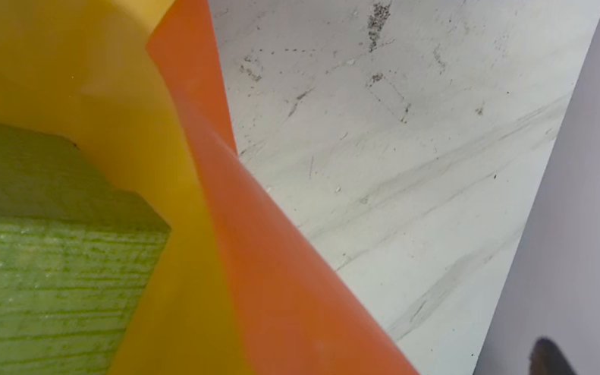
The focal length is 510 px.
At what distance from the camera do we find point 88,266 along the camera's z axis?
156 millimetres

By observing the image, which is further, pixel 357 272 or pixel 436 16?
pixel 357 272

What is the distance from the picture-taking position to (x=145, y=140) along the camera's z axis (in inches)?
9.29

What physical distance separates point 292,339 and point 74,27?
0.507 feet

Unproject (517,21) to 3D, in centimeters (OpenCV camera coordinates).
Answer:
(18.0, -12.8, 38.9)

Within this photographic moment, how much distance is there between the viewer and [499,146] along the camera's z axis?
1.467ft

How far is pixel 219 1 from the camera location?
22.8cm

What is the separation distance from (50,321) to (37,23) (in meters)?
0.095

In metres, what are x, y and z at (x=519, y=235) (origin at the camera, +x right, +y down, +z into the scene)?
(0.244, 0.054, 0.552)

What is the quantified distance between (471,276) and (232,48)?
0.360 m

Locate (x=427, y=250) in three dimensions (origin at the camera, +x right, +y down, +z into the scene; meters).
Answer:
(0.107, 0.049, 0.430)

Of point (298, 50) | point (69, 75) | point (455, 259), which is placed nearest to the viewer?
point (69, 75)

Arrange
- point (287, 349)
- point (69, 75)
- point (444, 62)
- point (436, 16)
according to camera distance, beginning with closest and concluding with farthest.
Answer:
point (287, 349) → point (69, 75) → point (436, 16) → point (444, 62)

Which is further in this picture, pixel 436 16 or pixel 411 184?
pixel 411 184

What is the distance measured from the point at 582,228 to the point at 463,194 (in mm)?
232

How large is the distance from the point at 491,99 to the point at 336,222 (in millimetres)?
176

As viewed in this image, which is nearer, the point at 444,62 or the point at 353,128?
the point at 353,128

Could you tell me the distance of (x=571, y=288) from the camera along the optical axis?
57.5 cm

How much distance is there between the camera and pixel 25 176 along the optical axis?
0.164 meters

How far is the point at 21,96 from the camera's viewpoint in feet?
0.665

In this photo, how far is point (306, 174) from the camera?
1.002ft

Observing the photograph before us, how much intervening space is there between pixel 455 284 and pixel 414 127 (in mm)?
196

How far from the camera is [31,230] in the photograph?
143 mm
